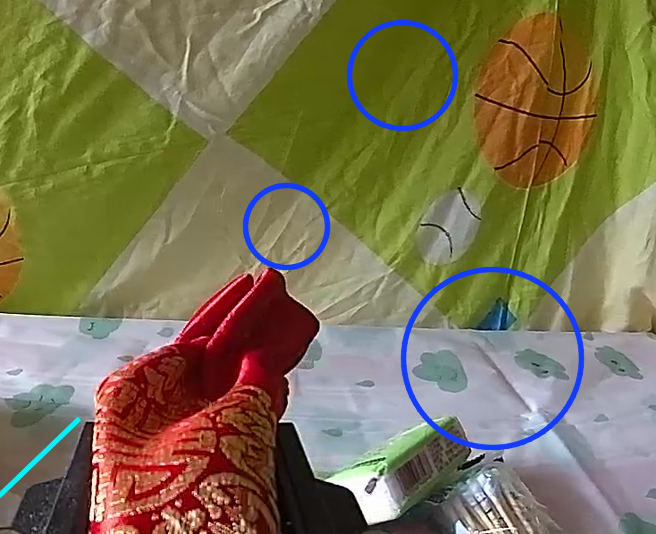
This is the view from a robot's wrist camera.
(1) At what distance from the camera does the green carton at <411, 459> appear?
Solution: 9.2 in
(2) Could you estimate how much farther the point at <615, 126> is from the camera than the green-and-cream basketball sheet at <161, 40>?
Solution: 3.2 in
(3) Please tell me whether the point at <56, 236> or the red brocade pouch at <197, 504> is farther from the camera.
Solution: The point at <56, 236>
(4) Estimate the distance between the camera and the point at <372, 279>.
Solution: 19.9 in
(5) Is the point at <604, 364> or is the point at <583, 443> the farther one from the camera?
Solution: The point at <604, 364>
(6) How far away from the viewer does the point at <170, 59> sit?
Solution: 16.1 in
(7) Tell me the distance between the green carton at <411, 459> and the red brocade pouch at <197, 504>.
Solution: 6.7 in
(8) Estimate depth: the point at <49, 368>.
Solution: 15.0 in
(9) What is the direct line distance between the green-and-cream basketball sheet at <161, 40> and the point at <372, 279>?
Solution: 11.0 in
